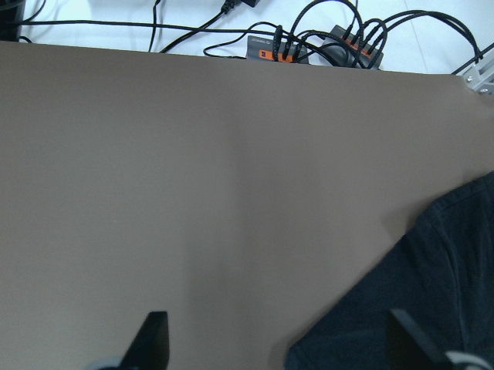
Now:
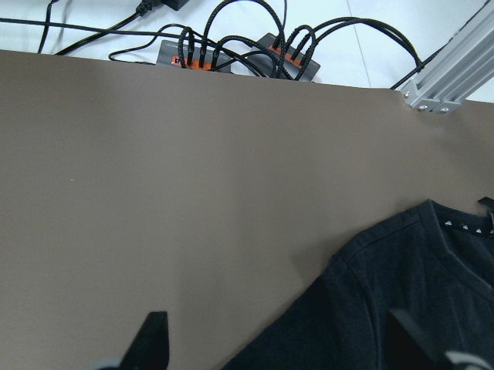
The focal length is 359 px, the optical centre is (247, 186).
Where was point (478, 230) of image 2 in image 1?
out of view
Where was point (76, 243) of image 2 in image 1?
[289, 222]
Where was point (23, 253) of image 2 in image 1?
[259, 232]
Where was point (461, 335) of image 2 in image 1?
out of view
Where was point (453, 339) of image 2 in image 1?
out of view
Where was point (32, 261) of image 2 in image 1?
[266, 237]
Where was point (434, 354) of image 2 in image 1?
on the gripper
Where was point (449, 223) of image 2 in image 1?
out of view
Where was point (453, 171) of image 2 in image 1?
out of view
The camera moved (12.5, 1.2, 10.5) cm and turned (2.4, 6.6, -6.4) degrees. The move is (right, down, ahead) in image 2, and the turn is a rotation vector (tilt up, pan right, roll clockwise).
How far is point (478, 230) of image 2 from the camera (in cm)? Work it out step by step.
Match in image 1: out of view, so can't triangulate
Estimated depth ≈ 39.3 cm
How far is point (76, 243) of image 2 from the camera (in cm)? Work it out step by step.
Match in image 1: (289, 222)
Lens distortion: small
Corrected for the turn = (289, 222) rotated by (-2.4, -6.6, 6.4) degrees = (243, 239)
Parallax in x = 243 − 76 = 167 px
Pixels from centre = 243 − 247 = -4 px
Depth = (focal length × move right − pixels from centre × move ahead) / parallax = (359 × 12.5 − (-4) × 10.5) / 167 = (4487.5 − (-42)) / 167 = 4529.5 / 167 = 27.1 cm
